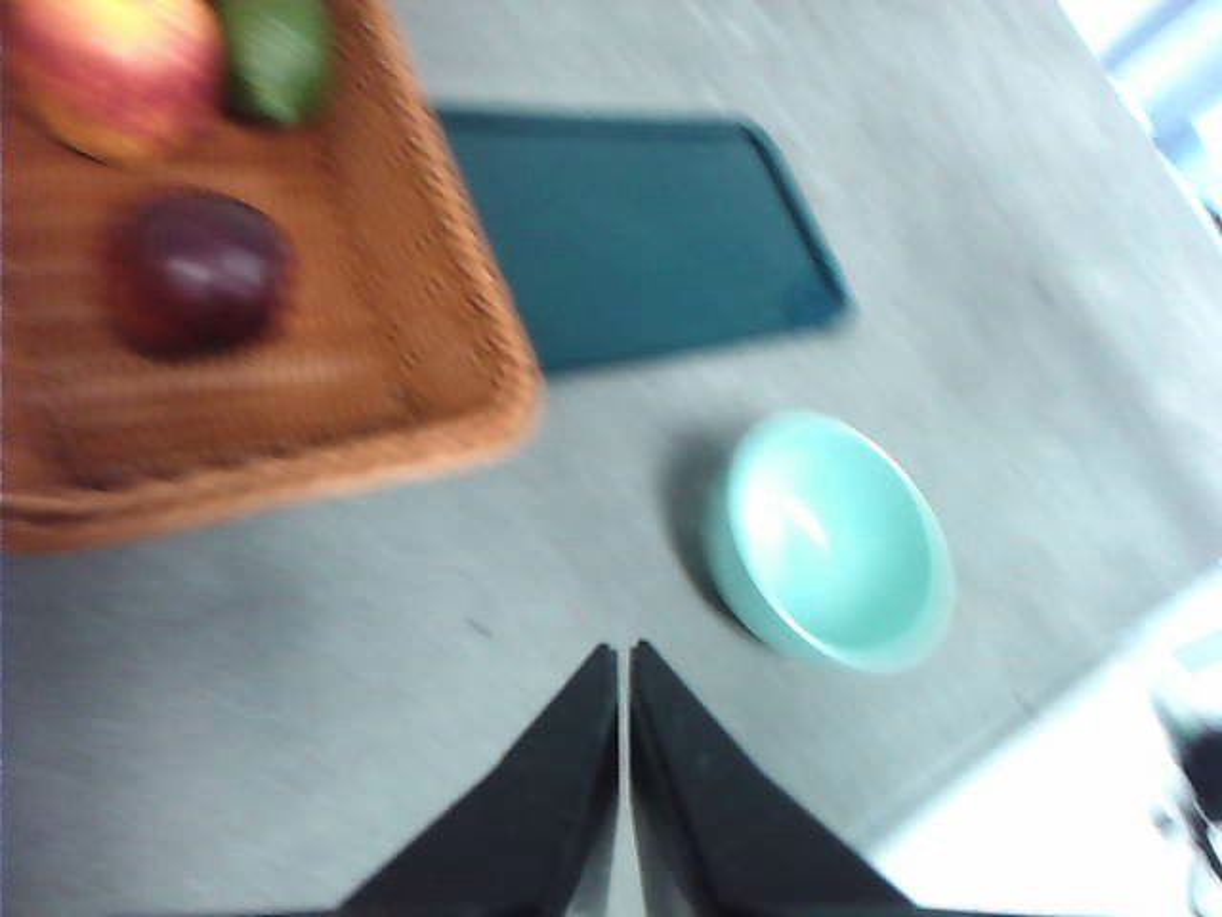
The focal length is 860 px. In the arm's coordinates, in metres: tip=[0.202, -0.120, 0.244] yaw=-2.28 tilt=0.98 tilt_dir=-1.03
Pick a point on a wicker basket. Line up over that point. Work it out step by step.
Wicker basket: at (396, 373)
Where the gripper would land: (347, 861)
Gap right in the image ≈ -0.015 m (measured in the arm's xy plane; from this camera angle, the point appears right of the landing spot)
Gap up in the image ≈ 0.188 m
Image right, in the arm's axes = (cos(yaw), sin(yaw)) = (cos(-2.28), sin(-2.28)) = (-0.651, -0.759)
Image up, in the arm's axes = (-sin(yaw), cos(yaw)) = (0.759, -0.651)
Move = gap right × image right + gap up × image up = -0.015 × (-0.651, -0.759) + 0.188 × (0.759, -0.651) = (0.152, -0.111) m
New position = tip + move = (0.202, -0.120) + (0.152, -0.111) = (0.354, -0.231) m
Length of the move = √(0.152² + (-0.111)²) = 0.188 m
Lined up before moving (within 0.02 m)? 0.188 ≥ 0.02, so no
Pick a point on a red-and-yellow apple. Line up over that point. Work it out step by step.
Red-and-yellow apple: at (121, 77)
Where the gripper would land: (347, 861)
Gap right in the image ≈ -0.132 m
Gap up in the image ≈ 0.238 m
Image right, in the arm's axes = (cos(yaw), sin(yaw)) = (cos(-2.28), sin(-2.28)) = (-0.651, -0.759)
Image up, in the arm's axes = (-sin(yaw), cos(yaw)) = (0.759, -0.651)
Move = gap right × image right + gap up × image up = -0.132 × (-0.651, -0.759) + 0.238 × (0.759, -0.651) = (0.267, -0.055) m
New position = tip + move = (0.202, -0.120) + (0.267, -0.055) = (0.469, -0.175) m
Length of the move = √(0.267² + (-0.055)²) = 0.273 m
Lined up before moving (within 0.02 m)? 0.273 ≥ 0.02, so no
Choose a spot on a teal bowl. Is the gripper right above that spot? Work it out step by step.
Teal bowl: at (825, 543)
Where the gripper would land: (347, 861)
Gap right in the image ≈ 0.222 m
Gap up in the image ≈ 0.165 m
Image right, in the arm's axes = (cos(yaw), sin(yaw)) = (cos(-2.28), sin(-2.28)) = (-0.651, -0.759)
Image up, in the arm's axes = (-sin(yaw), cos(yaw)) = (0.759, -0.651)
Move = gap right × image right + gap up × image up = 0.222 × (-0.651, -0.759) + 0.165 × (0.759, -0.651) = (-0.019, -0.276) m
New position = tip + move = (0.202, -0.120) + (-0.019, -0.276) = (0.183, -0.396) m
Length of the move = √((-0.019)² + (-0.276)²) = 0.277 m
Lined up (within 0.02 m)? 0.277 ≥ 0.02, so no
